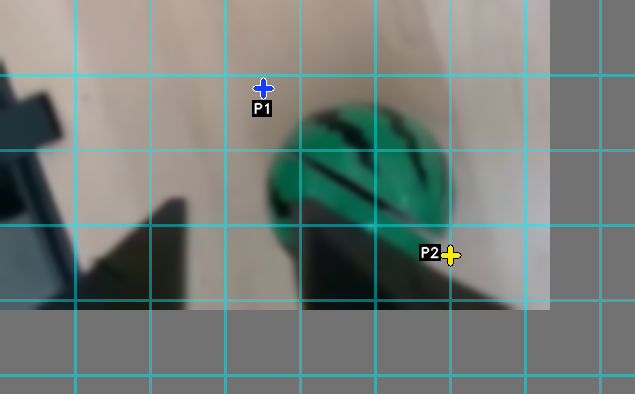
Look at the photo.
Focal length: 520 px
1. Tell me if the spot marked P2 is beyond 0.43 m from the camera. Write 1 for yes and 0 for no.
0
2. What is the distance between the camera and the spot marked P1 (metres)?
The distance from the camera to the spot marked P1 is 0.180 m.
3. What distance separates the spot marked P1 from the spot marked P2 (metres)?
Between the spot marked P1 and the spot marked P2, the distance is 0.085 m.
